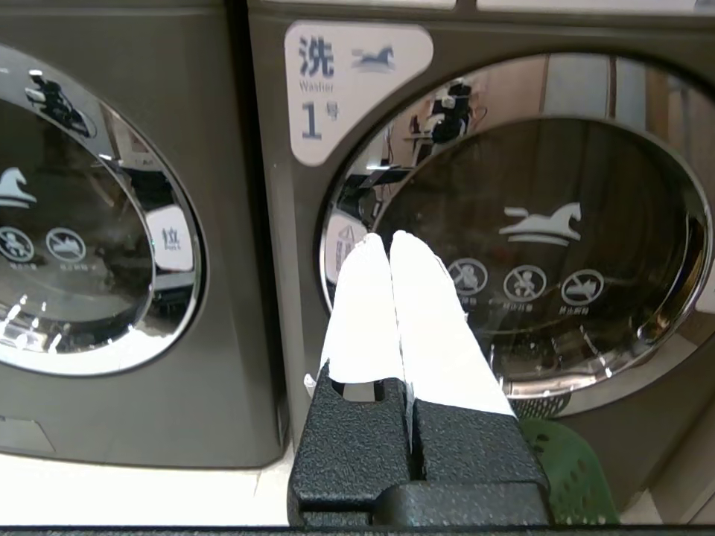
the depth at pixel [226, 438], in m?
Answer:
0.926m
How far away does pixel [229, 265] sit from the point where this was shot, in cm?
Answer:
69.4cm
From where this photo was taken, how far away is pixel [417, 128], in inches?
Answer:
20.5in
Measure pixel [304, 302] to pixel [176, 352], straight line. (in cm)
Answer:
25.1cm
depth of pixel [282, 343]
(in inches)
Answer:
30.6in
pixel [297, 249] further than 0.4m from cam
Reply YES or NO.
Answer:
YES
